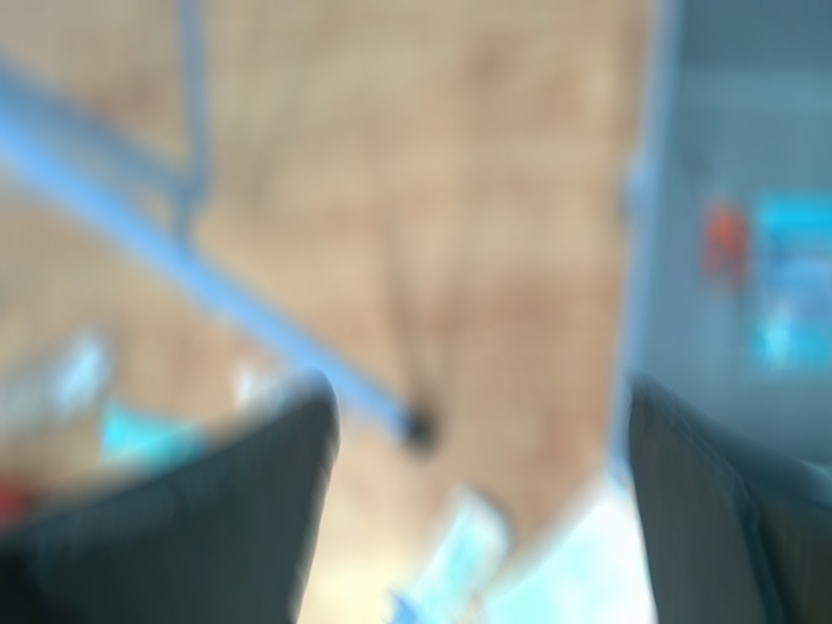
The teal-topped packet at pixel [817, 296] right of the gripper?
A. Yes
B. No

A

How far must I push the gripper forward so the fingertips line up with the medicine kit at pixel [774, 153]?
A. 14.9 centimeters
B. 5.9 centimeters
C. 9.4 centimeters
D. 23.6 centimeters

D

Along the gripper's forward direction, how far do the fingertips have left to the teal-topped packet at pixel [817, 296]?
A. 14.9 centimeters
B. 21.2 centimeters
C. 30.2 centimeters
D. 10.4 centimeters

A

